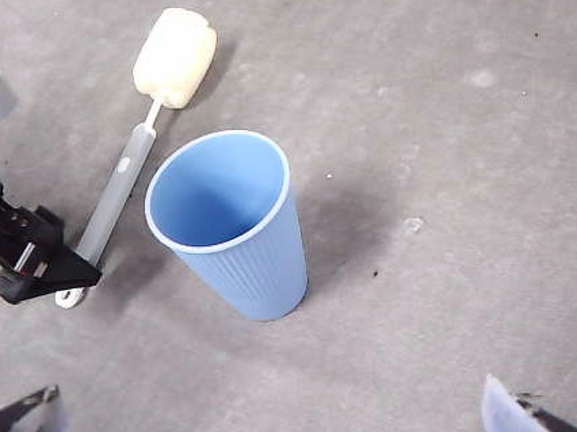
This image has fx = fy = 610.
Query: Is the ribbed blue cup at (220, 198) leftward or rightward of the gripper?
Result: left
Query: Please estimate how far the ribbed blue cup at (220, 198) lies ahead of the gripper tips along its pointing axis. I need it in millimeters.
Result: 256
